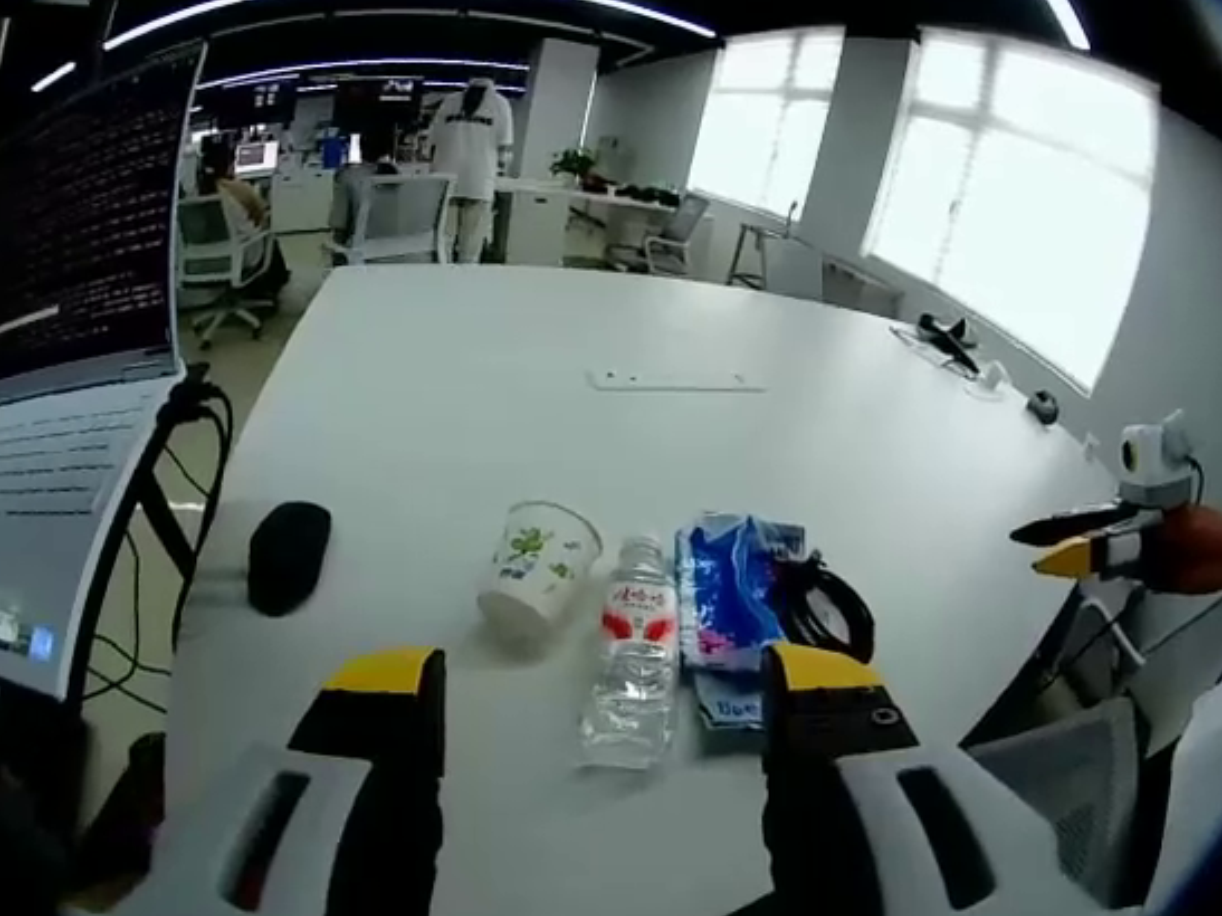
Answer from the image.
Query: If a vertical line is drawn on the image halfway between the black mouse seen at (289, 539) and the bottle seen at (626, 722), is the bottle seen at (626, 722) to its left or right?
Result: Right
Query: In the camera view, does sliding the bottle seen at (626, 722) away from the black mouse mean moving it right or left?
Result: Right
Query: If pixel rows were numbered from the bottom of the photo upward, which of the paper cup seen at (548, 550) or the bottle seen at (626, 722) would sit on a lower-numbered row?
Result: The bottle
